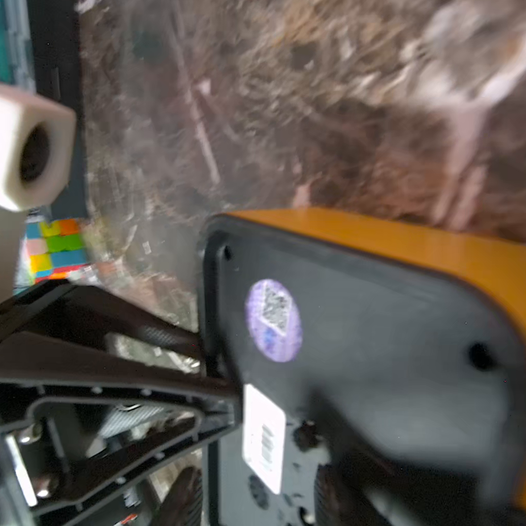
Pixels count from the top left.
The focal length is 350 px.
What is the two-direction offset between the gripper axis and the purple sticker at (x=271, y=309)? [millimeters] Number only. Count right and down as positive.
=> [4, -37]
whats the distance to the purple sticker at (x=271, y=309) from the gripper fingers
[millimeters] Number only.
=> 44
